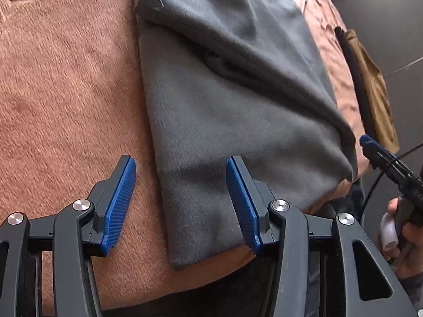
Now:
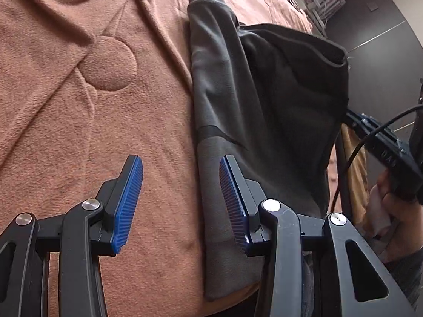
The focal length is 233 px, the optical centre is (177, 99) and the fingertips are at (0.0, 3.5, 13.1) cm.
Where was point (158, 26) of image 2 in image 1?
out of view
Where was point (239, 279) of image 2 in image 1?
[212, 238]
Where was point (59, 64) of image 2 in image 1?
out of view
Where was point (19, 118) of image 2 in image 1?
out of view
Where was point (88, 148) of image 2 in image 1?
out of view
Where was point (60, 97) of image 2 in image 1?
out of view
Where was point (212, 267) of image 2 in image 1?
[170, 213]
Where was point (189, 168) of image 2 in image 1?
[126, 71]
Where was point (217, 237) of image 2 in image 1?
[172, 167]
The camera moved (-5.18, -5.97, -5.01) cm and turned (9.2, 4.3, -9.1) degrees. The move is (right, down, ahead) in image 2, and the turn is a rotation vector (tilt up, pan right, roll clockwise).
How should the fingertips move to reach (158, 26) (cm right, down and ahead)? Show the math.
Match in image 1: out of view, so can't triangulate
Depth ≈ 23.2 cm
Right of the camera ≈ -2.0 cm
Down from the camera ≈ -7.6 cm
From the fingertips = (right, down, depth) − fingertips = (-2.0, -7.6, 23.2) − (0.0, 3.5, 13.1) = (-2.0, -11.1, 10.1) cm
Between the fingers? no
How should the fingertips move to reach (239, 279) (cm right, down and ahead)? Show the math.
Match in image 1: (212, 238)
Lens distortion: too large to triangulate
Depth ≈ 15.3 cm
Right of the camera ≈ 5.5 cm
Down from the camera ≈ 15.8 cm
From the fingertips = (right, down, depth) − fingertips = (5.5, 15.8, 15.3) − (0.0, 3.5, 13.1) = (5.5, 12.3, 2.2) cm
Between the fingers? no
